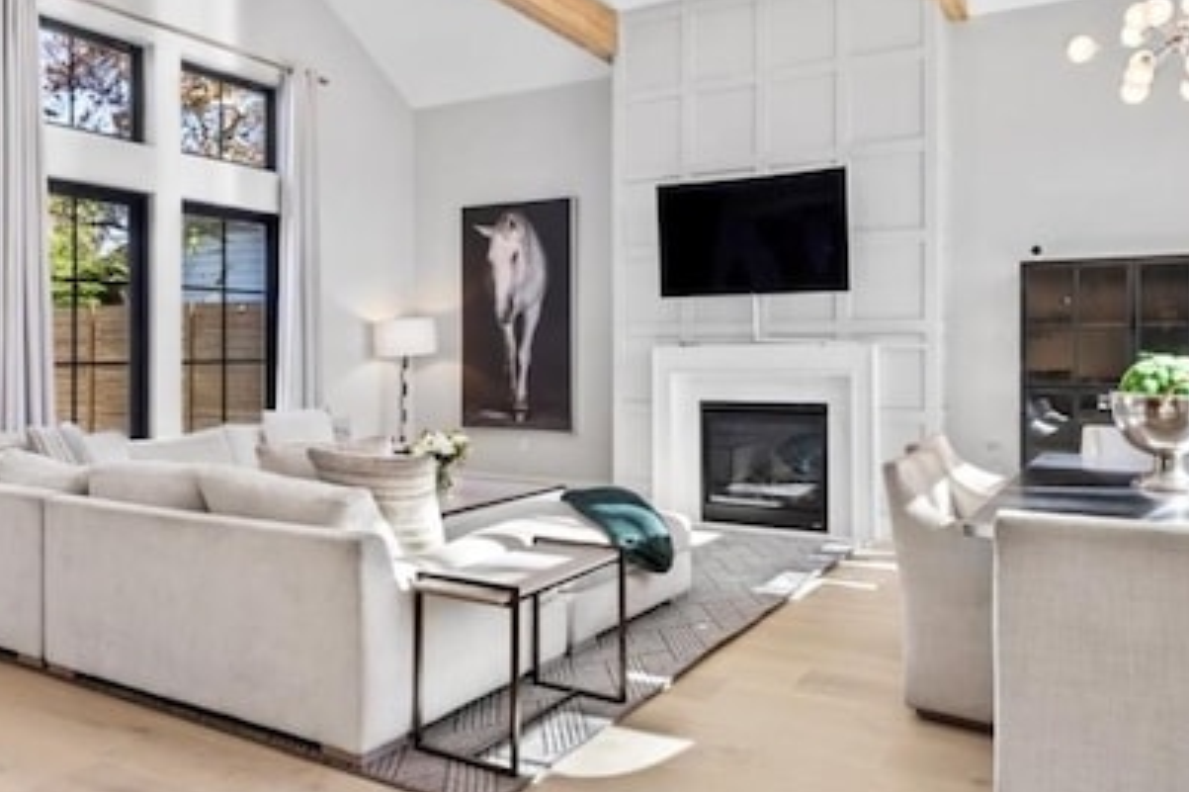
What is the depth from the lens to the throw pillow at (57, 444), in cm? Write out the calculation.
Opposite edges: (26, 434), (87, 448)
Real size across the line of sight: about 31.3 cm
Apparent size = sqrt((87 - 26)^2 + (448 - 434)^2) = 63 px
Focal length: about 930 px
Depth = focal length * real size / apparent size = 930 * 31.3 / 63 = 462.0 cm
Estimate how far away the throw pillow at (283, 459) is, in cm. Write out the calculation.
Opposite edges: (257, 455), (312, 463)
Real size across the line of sight: about 20.0 cm
Apparent size = sqrt((312 - 257)^2 + (463 - 455)^2) = 56 px
Depth = focal length * real size / apparent size = 930 * 20.0 / 56 = 332.1 cm
